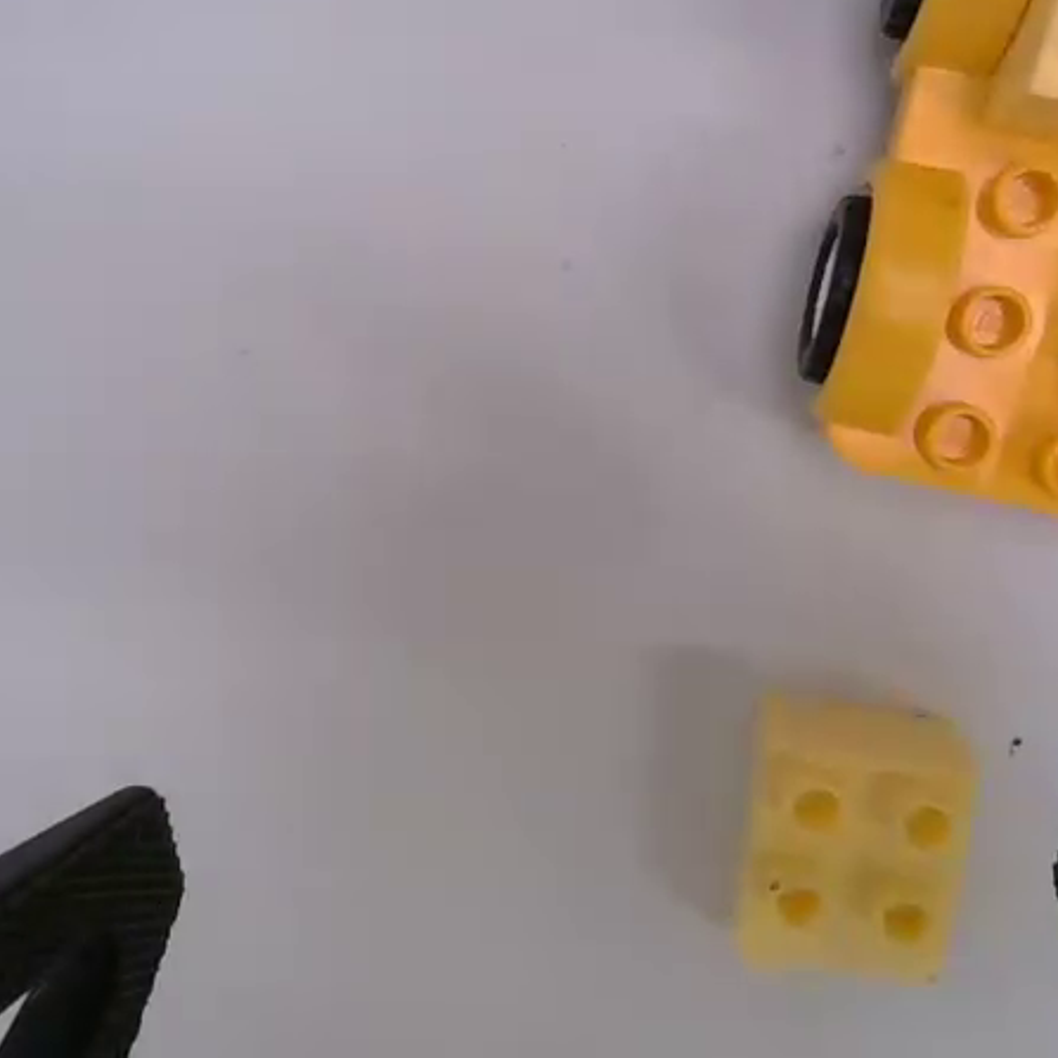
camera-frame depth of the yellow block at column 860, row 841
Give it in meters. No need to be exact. about 0.14 m
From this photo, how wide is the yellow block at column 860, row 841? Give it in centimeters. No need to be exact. about 3 cm
